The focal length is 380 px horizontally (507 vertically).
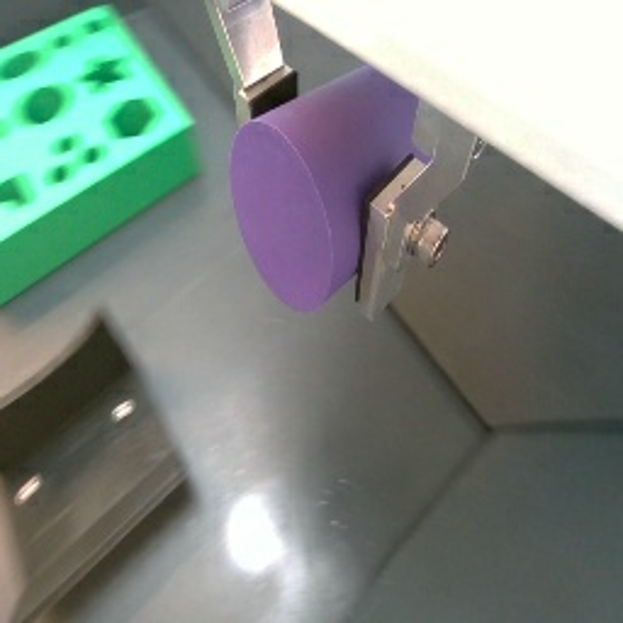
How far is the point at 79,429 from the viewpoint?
11.91 inches

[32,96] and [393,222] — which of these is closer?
[393,222]

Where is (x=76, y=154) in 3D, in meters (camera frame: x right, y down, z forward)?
(-0.224, -0.116, 0.369)

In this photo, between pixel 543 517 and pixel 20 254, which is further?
pixel 20 254

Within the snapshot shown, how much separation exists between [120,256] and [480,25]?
38.5 cm

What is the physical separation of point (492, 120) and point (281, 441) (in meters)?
0.27

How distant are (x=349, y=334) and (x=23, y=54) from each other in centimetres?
45.2

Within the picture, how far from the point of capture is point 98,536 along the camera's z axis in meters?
0.25

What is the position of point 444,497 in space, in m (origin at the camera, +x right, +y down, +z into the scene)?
(0.104, 0.104, 0.281)

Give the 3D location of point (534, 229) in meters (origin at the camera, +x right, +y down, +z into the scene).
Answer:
(0.167, -0.045, 0.274)

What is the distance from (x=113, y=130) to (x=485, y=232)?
371mm

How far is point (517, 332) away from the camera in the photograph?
0.28m

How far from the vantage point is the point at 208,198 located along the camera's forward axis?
412 mm

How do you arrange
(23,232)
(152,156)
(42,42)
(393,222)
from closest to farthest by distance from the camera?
(393,222)
(23,232)
(152,156)
(42,42)

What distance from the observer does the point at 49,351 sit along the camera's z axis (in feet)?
1.11

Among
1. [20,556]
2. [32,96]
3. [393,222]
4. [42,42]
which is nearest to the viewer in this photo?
[393,222]

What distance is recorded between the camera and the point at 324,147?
113mm

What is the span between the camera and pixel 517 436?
0.28 metres

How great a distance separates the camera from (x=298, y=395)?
321mm

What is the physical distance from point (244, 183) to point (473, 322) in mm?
235

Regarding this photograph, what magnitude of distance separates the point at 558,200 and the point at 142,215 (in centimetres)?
37.9

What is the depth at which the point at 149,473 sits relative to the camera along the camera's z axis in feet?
0.95

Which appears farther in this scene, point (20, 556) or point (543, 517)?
point (20, 556)
